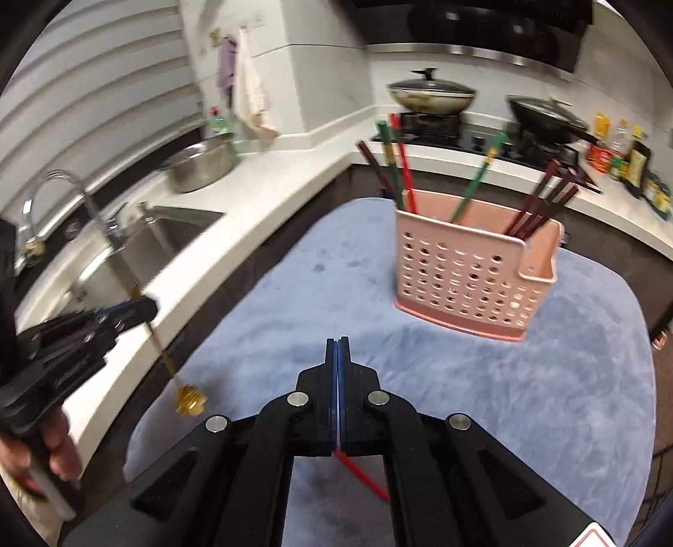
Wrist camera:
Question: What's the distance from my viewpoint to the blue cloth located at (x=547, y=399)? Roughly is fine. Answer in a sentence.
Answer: The camera is 20 cm from the blue cloth located at (x=547, y=399).

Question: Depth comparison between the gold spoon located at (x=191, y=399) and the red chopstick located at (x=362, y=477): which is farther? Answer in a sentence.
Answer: The red chopstick sits farther back.

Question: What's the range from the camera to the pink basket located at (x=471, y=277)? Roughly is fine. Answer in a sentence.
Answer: It's roughly 25 cm from the lens.

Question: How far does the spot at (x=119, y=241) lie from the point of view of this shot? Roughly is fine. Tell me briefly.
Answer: Roughly 57 cm from the viewpoint.

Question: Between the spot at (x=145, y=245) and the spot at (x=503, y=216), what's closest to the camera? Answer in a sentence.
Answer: That would be the spot at (x=503, y=216).

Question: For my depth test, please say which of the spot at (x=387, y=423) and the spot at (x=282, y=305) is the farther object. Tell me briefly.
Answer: The spot at (x=282, y=305).

